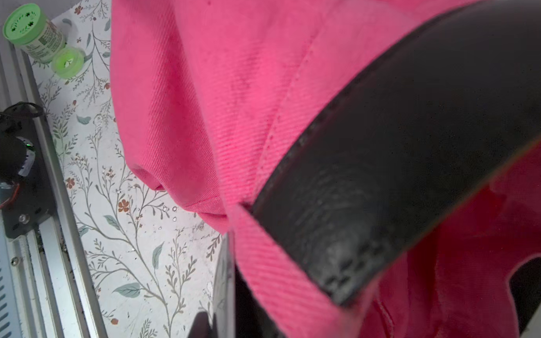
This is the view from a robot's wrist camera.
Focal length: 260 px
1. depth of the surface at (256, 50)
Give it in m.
0.081 meters
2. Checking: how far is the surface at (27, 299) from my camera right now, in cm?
27.6 centimeters
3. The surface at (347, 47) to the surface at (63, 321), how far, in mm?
377 millimeters
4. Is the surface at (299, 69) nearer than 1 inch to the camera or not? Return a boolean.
False
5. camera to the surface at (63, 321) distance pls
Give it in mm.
266 millimeters
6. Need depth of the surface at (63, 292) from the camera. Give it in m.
0.277 meters
